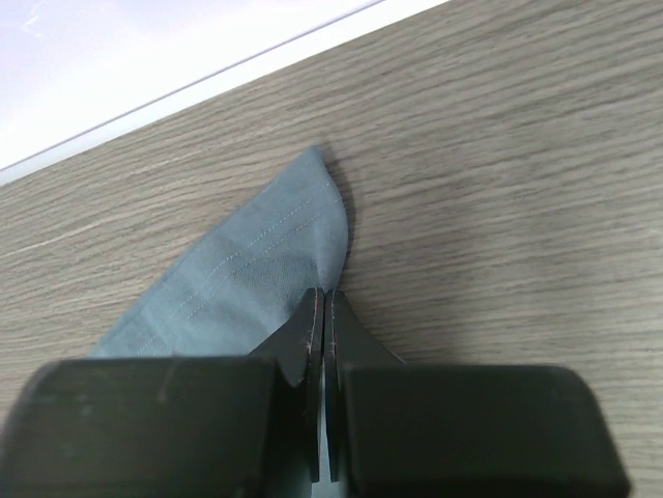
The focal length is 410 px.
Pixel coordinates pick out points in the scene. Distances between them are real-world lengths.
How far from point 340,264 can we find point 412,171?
1.66 inches

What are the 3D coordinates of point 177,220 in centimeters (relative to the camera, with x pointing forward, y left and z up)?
(18.4, 7.1, 1.3)

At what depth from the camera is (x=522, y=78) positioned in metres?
0.125

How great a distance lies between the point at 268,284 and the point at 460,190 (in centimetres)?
8.1

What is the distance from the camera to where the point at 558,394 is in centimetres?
3.3

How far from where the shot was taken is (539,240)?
125mm

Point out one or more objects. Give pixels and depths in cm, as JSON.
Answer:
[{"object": "shirt", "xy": [250, 274], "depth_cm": 16.7}]

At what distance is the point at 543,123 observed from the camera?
0.123 m

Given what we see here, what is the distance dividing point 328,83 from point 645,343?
0.132 meters

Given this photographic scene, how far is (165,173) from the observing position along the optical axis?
0.186 metres

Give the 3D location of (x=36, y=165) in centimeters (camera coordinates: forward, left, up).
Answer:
(22.7, 16.8, 4.7)

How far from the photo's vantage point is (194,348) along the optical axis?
0.183 meters

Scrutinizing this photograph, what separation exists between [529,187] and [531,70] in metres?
0.036

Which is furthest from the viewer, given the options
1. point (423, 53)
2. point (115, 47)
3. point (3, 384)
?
point (3, 384)

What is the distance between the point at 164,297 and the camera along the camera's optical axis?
18.9cm

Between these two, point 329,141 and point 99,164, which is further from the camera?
point 99,164

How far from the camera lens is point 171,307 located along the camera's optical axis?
0.615ft
